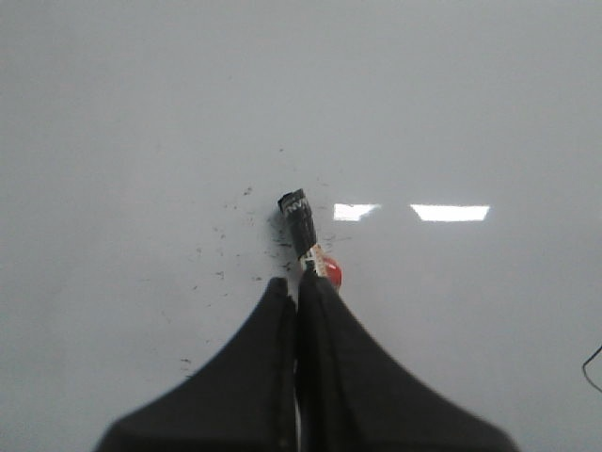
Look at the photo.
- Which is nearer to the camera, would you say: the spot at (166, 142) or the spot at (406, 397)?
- Pretty sure it's the spot at (406, 397).
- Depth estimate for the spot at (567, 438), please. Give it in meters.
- It's roughly 0.337m from the lens.
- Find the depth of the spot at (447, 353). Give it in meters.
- About 0.342m from the camera.
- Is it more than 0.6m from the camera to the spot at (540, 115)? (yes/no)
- No
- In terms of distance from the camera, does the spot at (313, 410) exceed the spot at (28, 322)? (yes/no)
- No
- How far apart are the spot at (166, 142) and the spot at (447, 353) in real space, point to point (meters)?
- ~0.264m
